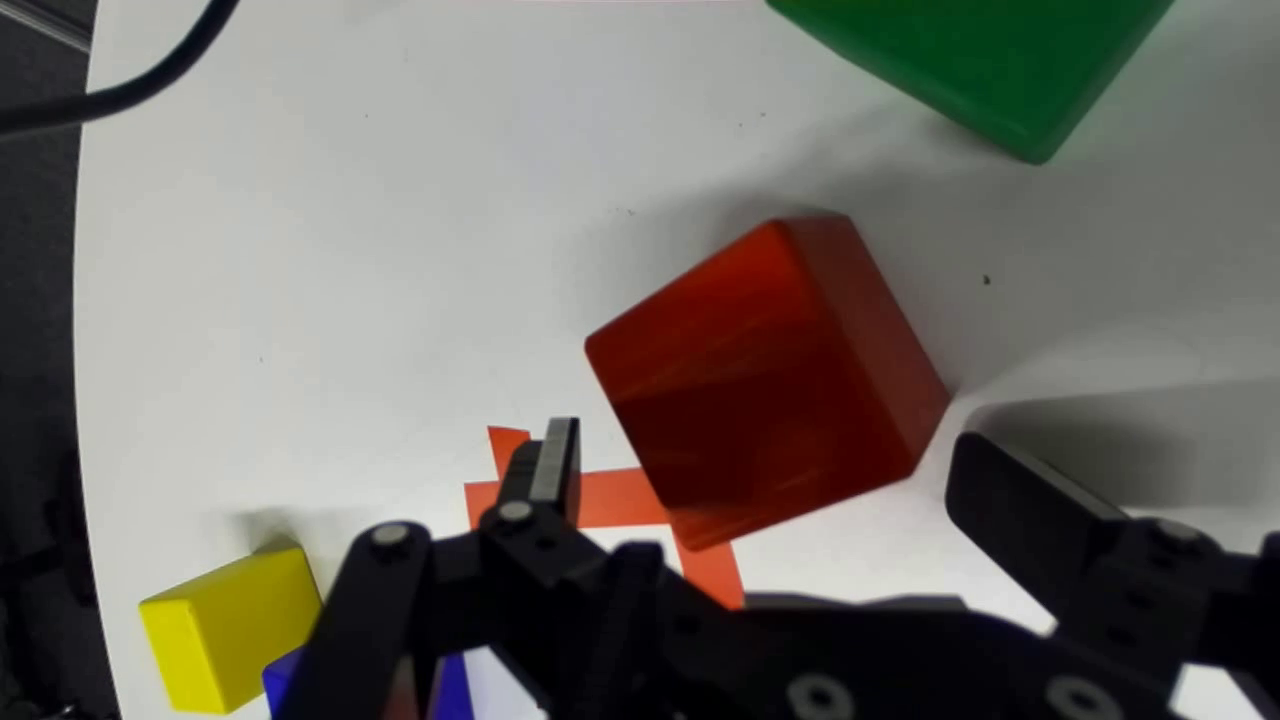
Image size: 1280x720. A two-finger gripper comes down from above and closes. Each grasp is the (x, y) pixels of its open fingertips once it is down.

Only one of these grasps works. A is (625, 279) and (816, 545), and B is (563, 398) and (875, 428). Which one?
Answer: A

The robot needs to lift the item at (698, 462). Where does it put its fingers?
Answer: [[776, 555], [829, 159]]

